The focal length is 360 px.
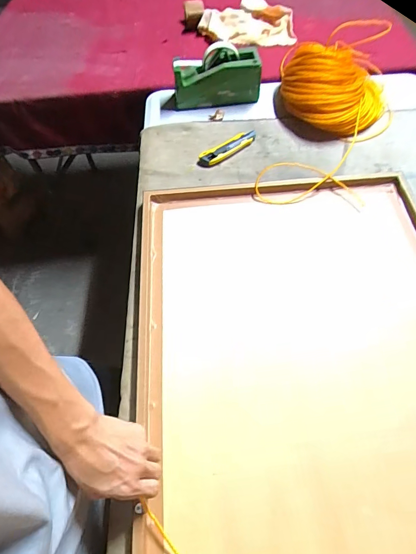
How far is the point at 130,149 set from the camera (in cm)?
109.7

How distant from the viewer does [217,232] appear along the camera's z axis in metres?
0.715

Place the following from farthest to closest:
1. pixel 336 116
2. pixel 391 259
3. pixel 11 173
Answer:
pixel 11 173 > pixel 336 116 > pixel 391 259

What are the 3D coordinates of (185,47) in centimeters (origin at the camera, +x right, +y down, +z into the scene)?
(-6.7, -68.1, 105.6)

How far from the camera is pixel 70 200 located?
183.8cm

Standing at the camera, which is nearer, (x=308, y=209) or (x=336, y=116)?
(x=308, y=209)

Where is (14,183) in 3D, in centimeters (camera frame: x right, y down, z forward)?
(-95.0, -46.1, 175.3)

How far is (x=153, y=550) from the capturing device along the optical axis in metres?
0.420

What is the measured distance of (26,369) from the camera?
0.344 m

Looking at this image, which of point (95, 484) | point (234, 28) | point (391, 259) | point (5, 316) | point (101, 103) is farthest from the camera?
point (234, 28)

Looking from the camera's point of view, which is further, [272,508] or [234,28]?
[234,28]

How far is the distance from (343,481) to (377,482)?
0.135 feet

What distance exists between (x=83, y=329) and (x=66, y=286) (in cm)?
22.8

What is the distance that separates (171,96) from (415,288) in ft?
2.431

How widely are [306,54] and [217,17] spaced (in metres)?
0.413

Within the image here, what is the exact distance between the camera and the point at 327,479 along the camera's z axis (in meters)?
0.476

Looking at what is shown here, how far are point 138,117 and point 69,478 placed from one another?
89.0cm

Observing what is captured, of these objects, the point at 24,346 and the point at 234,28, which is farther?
the point at 234,28

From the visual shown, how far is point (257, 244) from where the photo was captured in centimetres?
70.2

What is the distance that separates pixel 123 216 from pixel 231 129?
1208 mm

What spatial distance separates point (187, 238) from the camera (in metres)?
0.713

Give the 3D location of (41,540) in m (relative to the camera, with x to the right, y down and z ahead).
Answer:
(-0.144, 0.228, 0.308)

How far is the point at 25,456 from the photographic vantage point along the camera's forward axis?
334mm
